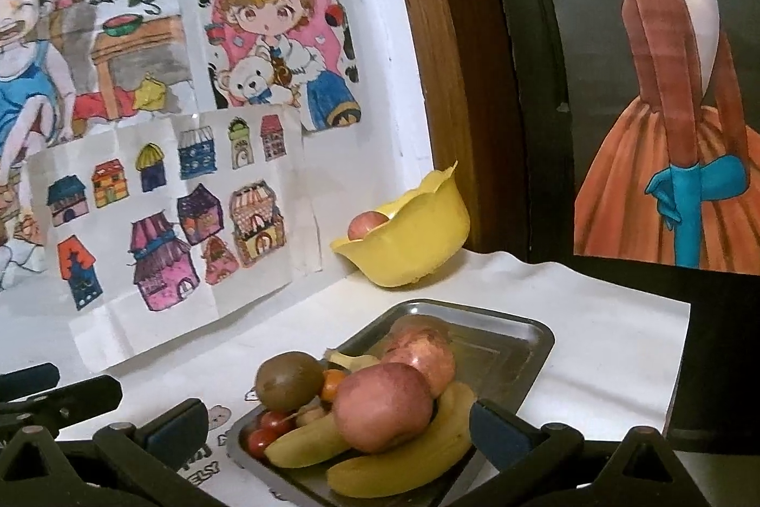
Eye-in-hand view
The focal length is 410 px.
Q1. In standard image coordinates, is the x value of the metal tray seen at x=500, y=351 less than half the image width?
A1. No

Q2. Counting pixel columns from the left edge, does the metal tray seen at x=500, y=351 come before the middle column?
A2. No

